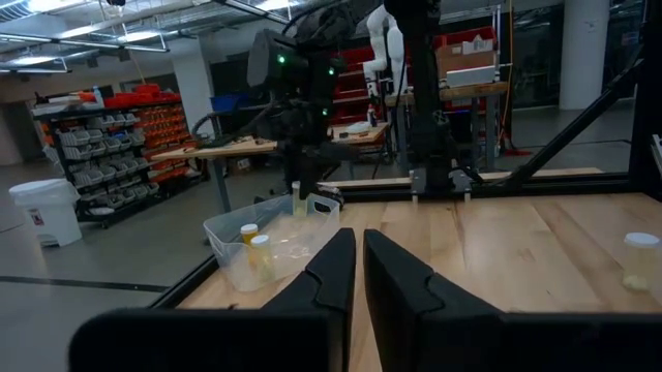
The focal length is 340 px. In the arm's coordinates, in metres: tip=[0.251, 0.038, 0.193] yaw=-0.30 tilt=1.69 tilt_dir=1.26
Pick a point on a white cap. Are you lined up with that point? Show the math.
White cap: pixel (637, 239)
Spot straight below the gripper: below the picture
Error right in the picture ≈ 0.312 m
Error up in the picture ≈ 0.242 m
Picture right, in the arm's axes = (cos(yaw), sin(yaw)) = (cos(-0.30), sin(-0.30)) = (0.955, -0.296)
Picture up, in the arm's axes = (-sin(yaw), cos(yaw)) = (0.296, 0.955)
Move = error right * picture right + error up * picture up = 0.312 * (0.955, -0.296) + 0.242 * (0.296, 0.955) = (0.370, 0.139) m
Goal = tip + move = (0.251, 0.038) + (0.370, 0.139) = (0.621, 0.177) m
Distance to move = sqrt(0.370^2 + 0.139^2) = 0.395 m
Lined up (within 0.02 m)? 0.395 >= 0.02, so no
